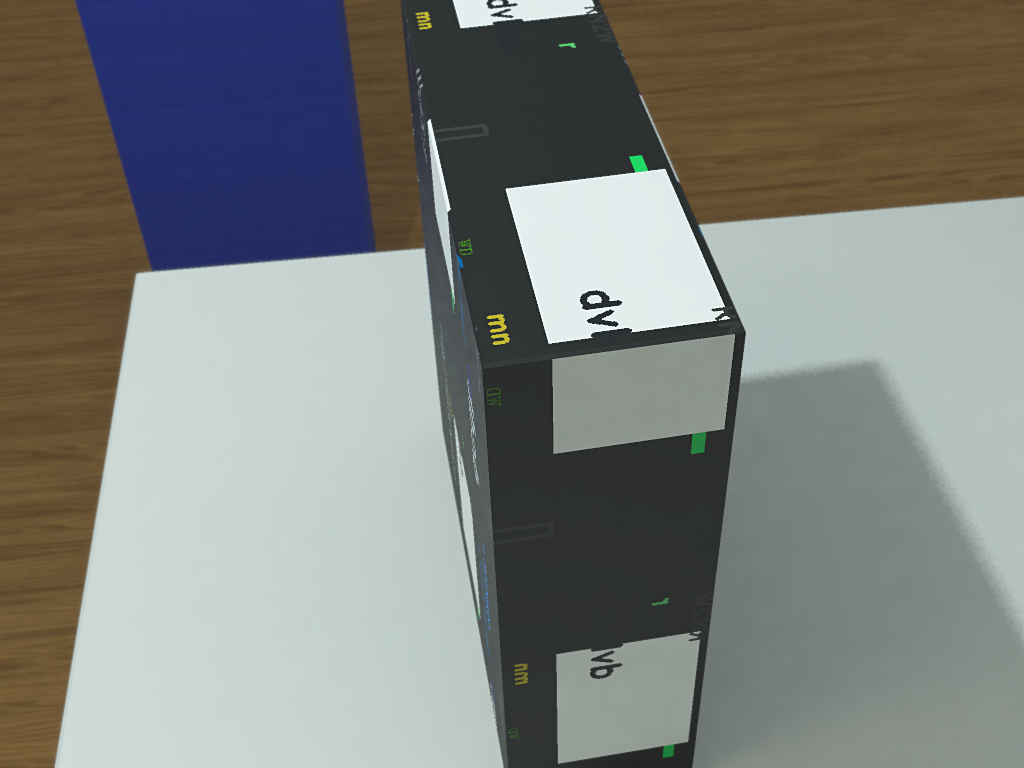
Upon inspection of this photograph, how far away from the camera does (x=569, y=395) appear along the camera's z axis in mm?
294

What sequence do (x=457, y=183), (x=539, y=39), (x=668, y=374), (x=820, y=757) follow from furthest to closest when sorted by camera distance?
(x=820, y=757)
(x=539, y=39)
(x=457, y=183)
(x=668, y=374)

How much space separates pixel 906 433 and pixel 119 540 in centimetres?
30.7

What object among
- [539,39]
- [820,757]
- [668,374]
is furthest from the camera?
[820,757]

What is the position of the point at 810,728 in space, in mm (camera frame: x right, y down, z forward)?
(97, 112, 432)

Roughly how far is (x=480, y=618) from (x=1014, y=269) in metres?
0.310

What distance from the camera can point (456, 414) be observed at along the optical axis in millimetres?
412

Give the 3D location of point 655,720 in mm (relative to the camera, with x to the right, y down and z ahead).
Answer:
(43, 100, 395)

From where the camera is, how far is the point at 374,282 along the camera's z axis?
0.602 metres

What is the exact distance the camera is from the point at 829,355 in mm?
558

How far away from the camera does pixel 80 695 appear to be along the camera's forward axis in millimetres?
450

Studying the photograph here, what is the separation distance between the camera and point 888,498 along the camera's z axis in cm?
50.1

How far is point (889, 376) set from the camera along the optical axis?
0.548 m

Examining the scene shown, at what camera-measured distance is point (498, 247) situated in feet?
1.024

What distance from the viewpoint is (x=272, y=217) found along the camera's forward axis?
1.737 m

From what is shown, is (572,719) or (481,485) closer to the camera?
(481,485)

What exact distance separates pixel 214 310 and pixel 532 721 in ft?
0.924

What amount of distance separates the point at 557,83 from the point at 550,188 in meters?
0.048

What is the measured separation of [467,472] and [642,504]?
85 mm

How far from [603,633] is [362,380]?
226 mm

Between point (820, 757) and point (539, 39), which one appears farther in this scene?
point (820, 757)

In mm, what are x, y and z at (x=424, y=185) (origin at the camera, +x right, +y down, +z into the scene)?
(-27, -62, 412)

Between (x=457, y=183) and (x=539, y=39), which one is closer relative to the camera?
(x=457, y=183)
